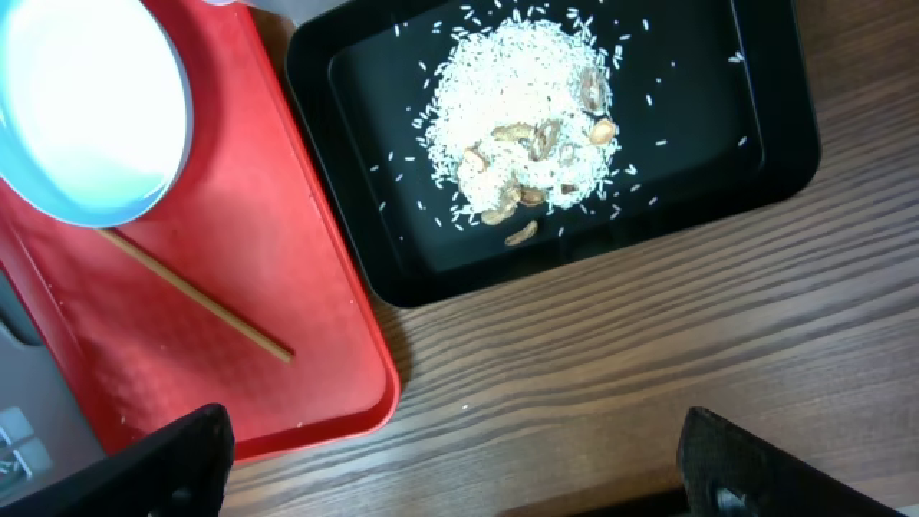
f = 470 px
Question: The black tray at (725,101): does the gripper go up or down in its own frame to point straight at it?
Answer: It's up.

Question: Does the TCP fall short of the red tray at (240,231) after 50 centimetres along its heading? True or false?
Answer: false

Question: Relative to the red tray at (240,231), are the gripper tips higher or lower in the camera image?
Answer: In the camera image, the gripper tips appear lower than the red tray at (240,231).

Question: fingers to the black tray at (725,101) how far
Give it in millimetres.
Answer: Around 279 millimetres, I'd say.

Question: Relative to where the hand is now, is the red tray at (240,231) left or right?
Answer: Left.

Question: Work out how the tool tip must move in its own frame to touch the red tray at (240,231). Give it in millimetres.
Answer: Move 166 millimetres to the left, 59 millimetres down and 259 millimetres forward.

